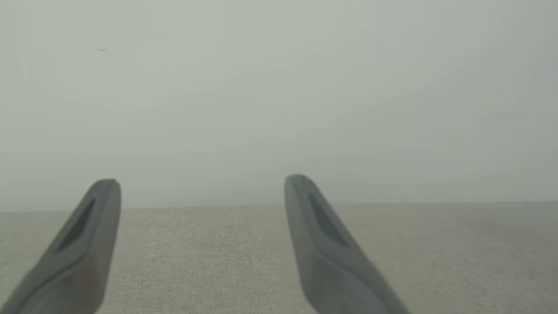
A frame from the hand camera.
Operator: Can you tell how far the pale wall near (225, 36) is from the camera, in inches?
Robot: Looks like 23.5 in.
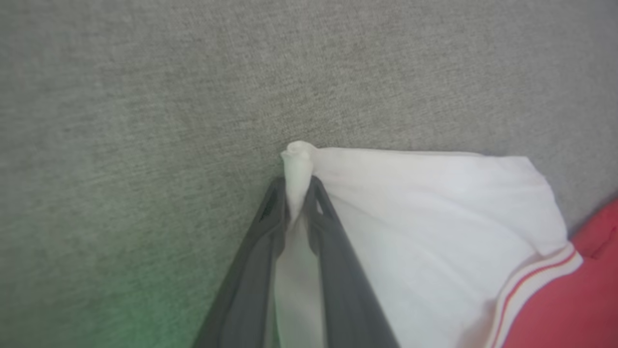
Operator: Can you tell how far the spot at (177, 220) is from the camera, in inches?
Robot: Looks like 3.3 in.
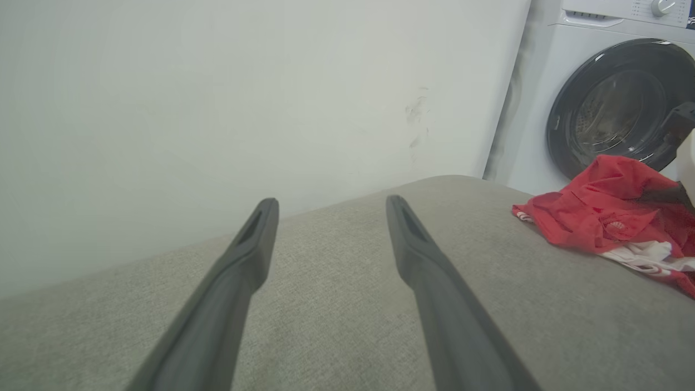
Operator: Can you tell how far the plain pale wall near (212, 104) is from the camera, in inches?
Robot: Looks like 16.2 in.
